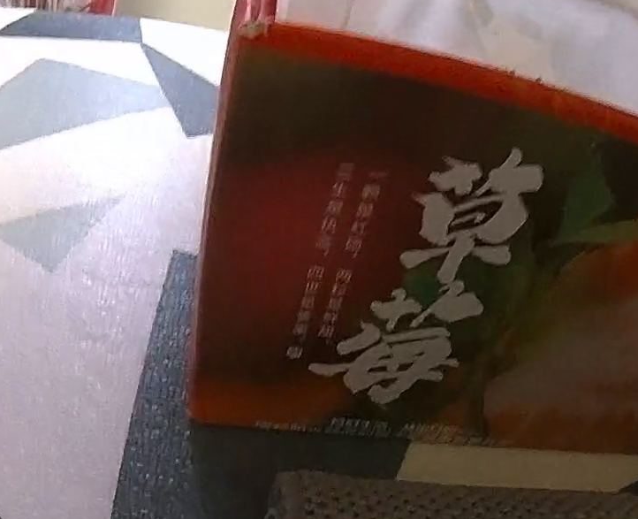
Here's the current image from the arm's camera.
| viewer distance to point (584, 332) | 181 millimeters. |
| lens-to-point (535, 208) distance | 153 millimeters. |
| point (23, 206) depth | 271 millimeters. |
